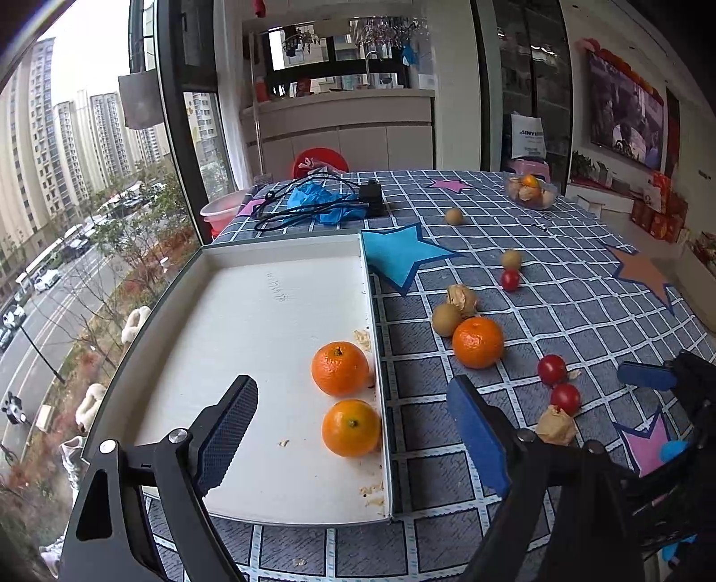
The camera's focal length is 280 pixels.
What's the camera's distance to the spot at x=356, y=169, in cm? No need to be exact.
about 153 centimetres
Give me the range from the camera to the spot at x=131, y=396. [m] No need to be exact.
about 0.17 metres
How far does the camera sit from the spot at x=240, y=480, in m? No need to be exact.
about 0.13 metres
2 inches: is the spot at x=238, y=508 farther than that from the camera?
yep
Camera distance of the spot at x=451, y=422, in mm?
about 159 millimetres
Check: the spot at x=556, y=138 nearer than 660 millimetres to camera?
nope
